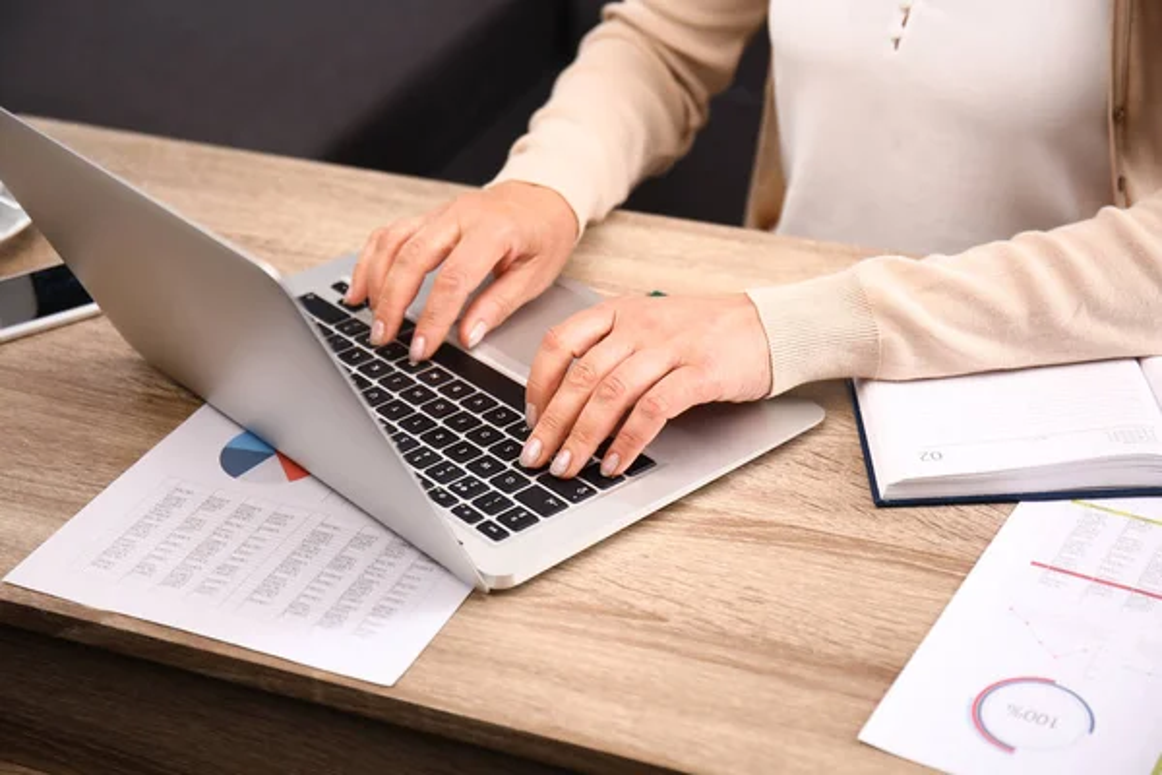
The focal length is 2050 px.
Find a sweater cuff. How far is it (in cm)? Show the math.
Position in the image: (818, 330)
Opposite edges: (764, 324), (878, 336)
Apparent size = sqrt((878 - 764)^2 + (336 - 324)^2) = 115 px
True size: about 7.0 cm
Depth = focal length * true size / apparent size = 2050 * 7.0 / 115 = 124.8 cm
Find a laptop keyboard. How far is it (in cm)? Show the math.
Position in the image: (458, 425)
Opposite edges: (299, 297), (566, 510)
Apparent size = sqrt((566 - 299)^2 + (510 - 297)^2) = 342 px
True size: about 20.4 cm
Depth = focal length * true size / apparent size = 2050 * 20.4 / 342 = 122.3 cm
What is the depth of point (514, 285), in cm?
136.4
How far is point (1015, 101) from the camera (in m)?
1.491
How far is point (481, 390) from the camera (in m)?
1.271
